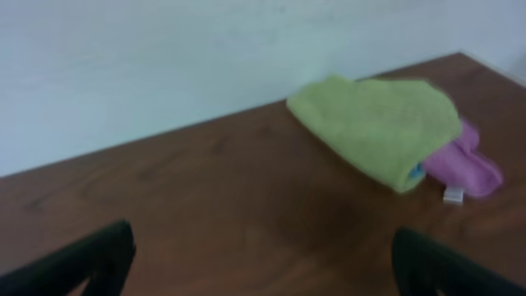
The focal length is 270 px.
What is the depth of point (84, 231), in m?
0.397
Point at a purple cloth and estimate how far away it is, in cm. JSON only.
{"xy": [455, 164], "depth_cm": 33.6}
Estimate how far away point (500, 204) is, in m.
0.321
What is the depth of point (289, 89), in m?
0.551
